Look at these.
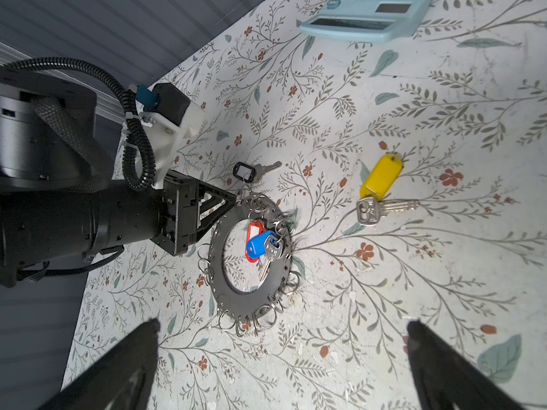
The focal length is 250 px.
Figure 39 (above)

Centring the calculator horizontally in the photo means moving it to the left.
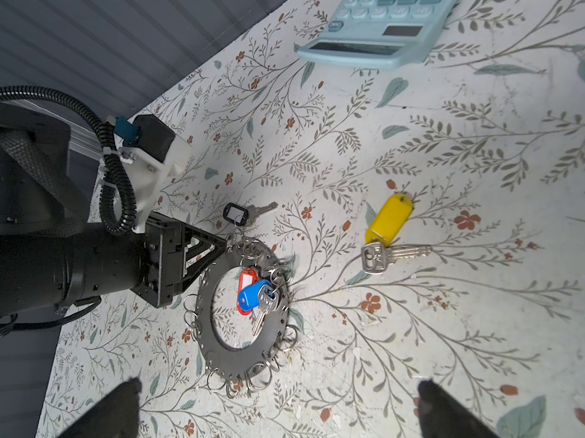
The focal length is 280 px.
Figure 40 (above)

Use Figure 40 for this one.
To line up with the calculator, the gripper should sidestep right.
